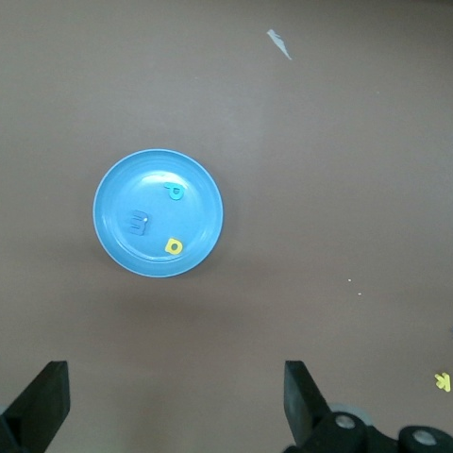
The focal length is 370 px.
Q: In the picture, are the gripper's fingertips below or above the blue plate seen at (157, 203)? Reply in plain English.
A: In the picture, the gripper's fingertips are below the blue plate seen at (157, 203).
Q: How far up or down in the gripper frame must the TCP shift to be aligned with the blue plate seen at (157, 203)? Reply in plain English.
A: Just 69 mm up.
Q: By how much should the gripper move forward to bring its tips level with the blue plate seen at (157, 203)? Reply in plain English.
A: Looks like 418 mm.
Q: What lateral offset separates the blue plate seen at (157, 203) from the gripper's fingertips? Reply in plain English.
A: 59 mm to the left.
